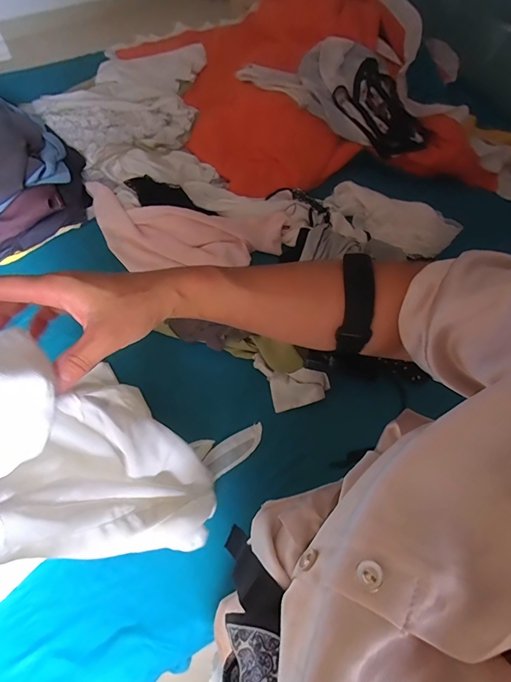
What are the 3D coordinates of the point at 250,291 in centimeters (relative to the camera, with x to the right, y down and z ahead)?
(-0.4, -3.8, 28.4)

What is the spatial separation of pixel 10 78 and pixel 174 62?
0.60m

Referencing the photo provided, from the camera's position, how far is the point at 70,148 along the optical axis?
1.08 metres

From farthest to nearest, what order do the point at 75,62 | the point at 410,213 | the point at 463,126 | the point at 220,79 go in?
the point at 75,62 → the point at 220,79 → the point at 463,126 → the point at 410,213

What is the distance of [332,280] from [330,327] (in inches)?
1.47

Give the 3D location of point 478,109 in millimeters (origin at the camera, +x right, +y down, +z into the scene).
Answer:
(792, -823, 1332)

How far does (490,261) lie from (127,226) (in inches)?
34.93

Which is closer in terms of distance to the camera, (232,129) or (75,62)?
(232,129)

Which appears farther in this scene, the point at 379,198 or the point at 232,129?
the point at 232,129

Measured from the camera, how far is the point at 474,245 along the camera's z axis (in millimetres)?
1222

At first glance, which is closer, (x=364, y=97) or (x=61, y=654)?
(x=61, y=654)

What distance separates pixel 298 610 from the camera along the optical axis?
20.2 cm

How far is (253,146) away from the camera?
42.61 inches

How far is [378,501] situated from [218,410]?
58.4 cm

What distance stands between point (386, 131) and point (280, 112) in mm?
331

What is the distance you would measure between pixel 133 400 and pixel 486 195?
3.743ft

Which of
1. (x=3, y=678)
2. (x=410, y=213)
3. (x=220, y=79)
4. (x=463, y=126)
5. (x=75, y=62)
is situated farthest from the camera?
(x=75, y=62)

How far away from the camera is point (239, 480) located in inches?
27.78

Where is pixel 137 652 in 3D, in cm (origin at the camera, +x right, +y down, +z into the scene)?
(-18.5, 48.9, 58.7)

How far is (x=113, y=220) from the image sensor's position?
3.230 feet

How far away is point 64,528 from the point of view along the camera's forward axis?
0.962 feet

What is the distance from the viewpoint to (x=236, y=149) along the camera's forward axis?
1.10 meters

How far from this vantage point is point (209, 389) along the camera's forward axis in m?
0.75
